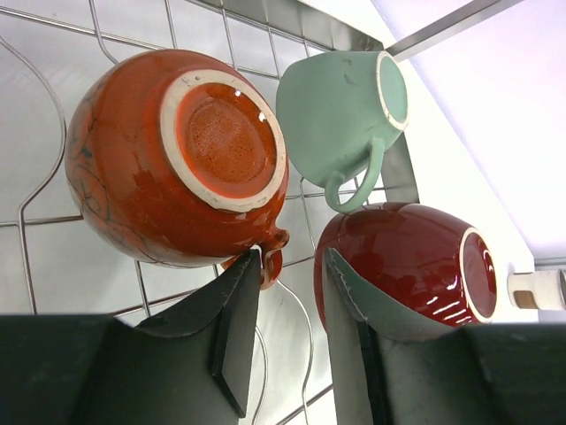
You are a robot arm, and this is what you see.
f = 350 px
Is the glossy orange-red ceramic cup near [178, 168] further left than the gripper is?
=> Yep
